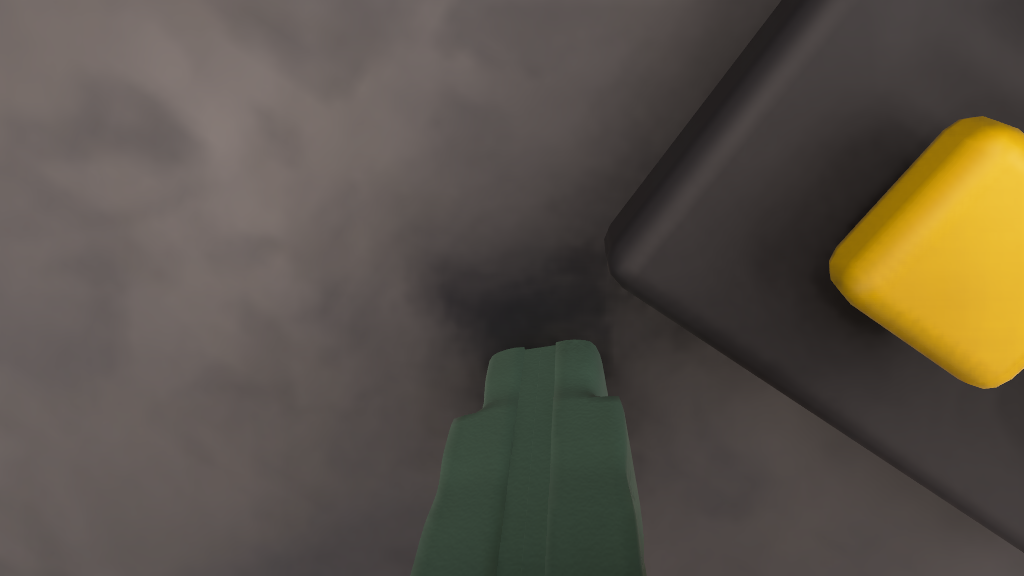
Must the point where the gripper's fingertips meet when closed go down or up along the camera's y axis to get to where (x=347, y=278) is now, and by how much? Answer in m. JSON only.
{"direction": "up", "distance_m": 0.018}

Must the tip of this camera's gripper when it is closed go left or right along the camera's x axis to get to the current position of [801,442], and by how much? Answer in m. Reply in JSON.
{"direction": "right", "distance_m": 0.047}

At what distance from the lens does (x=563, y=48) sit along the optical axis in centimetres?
11.9

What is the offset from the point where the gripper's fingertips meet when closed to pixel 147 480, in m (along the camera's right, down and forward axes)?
(-0.085, 0.024, 0.007)

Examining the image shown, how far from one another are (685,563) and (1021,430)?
6.9 cm

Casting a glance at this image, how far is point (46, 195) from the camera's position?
13.6cm

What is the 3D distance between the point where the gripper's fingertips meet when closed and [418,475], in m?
0.034

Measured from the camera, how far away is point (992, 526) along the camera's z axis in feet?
0.400

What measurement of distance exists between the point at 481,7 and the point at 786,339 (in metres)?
0.069

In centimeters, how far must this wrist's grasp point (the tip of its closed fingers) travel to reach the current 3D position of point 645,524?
3.7

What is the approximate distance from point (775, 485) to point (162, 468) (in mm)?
125

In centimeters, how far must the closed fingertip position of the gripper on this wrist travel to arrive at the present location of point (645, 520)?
3.6

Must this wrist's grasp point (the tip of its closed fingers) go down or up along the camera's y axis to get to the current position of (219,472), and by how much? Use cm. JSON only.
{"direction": "down", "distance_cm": 2.2}

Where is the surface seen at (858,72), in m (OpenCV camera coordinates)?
(0.044, -0.027, 0.096)

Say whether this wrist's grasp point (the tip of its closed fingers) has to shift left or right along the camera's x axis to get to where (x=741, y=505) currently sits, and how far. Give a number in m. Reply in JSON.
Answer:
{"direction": "right", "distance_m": 0.038}

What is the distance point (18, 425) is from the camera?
0.512 feet

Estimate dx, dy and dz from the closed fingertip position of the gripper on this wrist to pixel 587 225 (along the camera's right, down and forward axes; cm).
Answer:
(0.5, -2.7, -2.2)

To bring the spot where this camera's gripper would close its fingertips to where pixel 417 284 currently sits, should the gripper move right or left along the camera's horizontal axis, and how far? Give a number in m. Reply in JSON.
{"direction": "left", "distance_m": 0.025}

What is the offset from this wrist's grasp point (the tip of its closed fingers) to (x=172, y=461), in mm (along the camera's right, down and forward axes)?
(-78, 19, 5)

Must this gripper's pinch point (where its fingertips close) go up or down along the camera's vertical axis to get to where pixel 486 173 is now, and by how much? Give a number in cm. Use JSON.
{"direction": "up", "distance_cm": 3.6}
